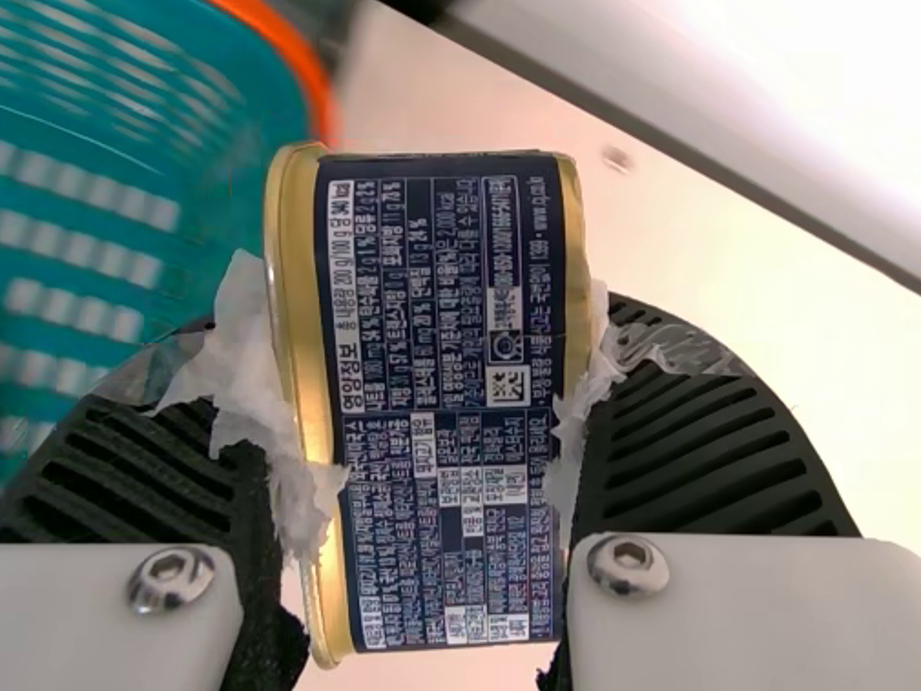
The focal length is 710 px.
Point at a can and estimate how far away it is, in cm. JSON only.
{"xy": [431, 281], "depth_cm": 10.5}
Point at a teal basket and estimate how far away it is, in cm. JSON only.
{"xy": [103, 117], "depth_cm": 34.6}
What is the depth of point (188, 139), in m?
0.351
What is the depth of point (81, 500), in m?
0.083
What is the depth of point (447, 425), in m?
0.109
